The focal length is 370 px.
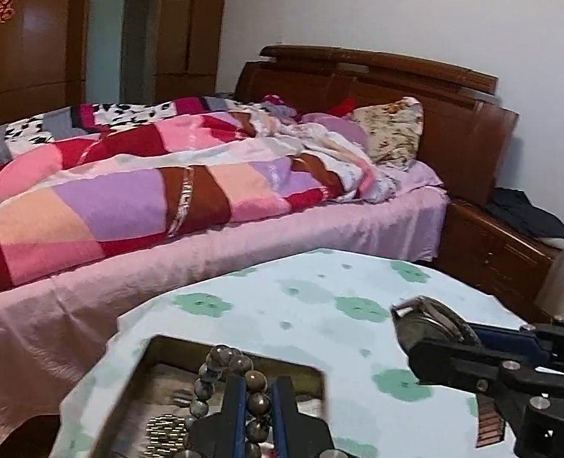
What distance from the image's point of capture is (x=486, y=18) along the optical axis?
1.459 m

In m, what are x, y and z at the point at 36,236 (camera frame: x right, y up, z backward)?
(-0.496, 0.005, -0.631)

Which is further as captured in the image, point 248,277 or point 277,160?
point 277,160

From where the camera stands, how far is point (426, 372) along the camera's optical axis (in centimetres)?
13.8

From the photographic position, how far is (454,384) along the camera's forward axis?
0.123 metres

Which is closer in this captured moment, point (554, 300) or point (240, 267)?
point (240, 267)

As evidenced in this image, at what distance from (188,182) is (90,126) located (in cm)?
110.9

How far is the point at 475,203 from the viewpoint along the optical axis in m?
1.500

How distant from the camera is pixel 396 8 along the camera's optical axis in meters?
1.860

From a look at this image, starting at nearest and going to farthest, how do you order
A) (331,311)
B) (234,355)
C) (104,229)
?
1. (234,355)
2. (331,311)
3. (104,229)

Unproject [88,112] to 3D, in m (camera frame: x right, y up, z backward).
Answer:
(-1.017, 0.675, -1.737)

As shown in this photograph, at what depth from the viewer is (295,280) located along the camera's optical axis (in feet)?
1.530

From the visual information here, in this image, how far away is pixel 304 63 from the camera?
235.1 cm

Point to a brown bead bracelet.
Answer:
(254, 404)

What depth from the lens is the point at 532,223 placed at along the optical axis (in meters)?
1.308

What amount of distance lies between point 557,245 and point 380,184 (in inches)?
32.31

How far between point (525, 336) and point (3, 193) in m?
1.047

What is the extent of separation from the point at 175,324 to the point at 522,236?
4.705ft
